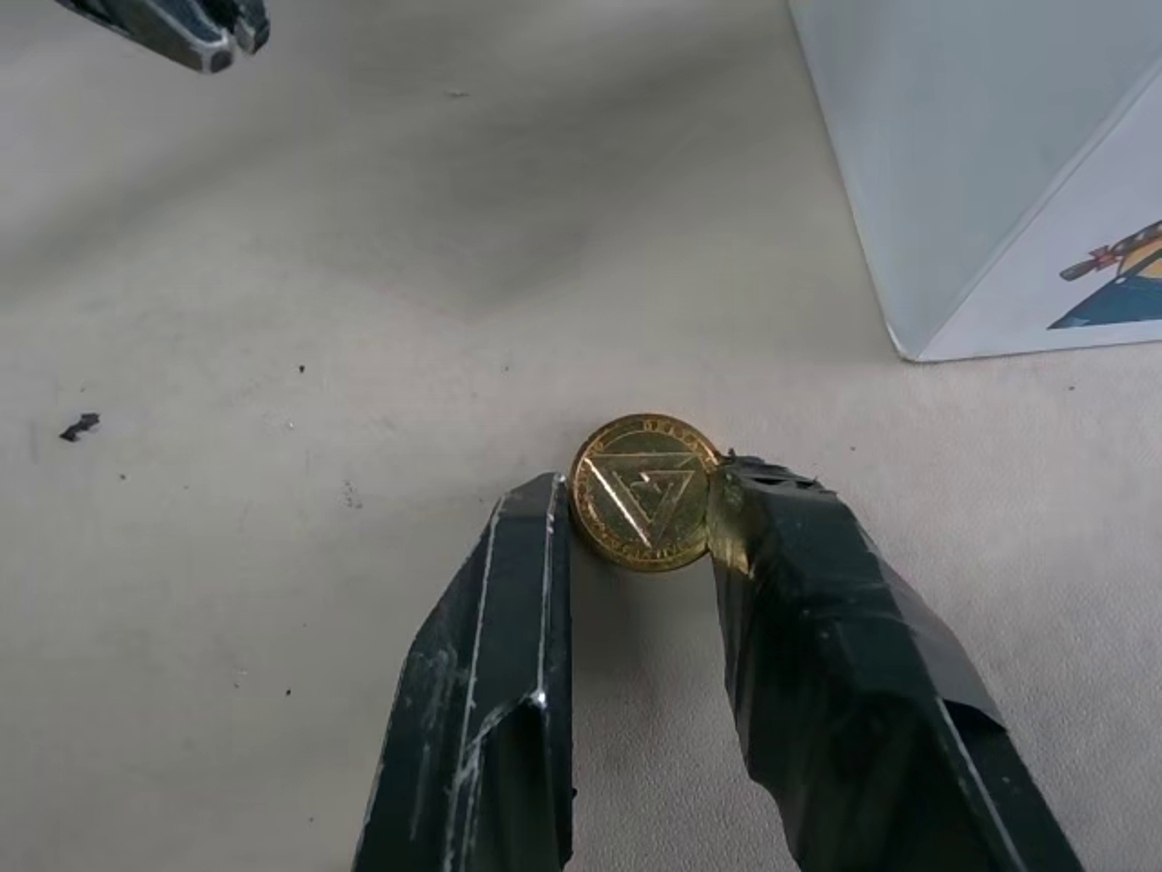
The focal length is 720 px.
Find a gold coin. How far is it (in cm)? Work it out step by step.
Position in the image: (640, 493)
Edge pixels: (630, 568), (652, 415)
Span in pixels = sqrt((652 - 630)^2 + (568 - 415)^2) = 155 px
True span ≈ 2.2 cm
Depth = focal length * true span / span in pixels = 720 * 2.2 / 155 = 10.2 cm
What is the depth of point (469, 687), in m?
0.061
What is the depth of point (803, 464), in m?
0.106
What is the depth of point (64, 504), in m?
0.108
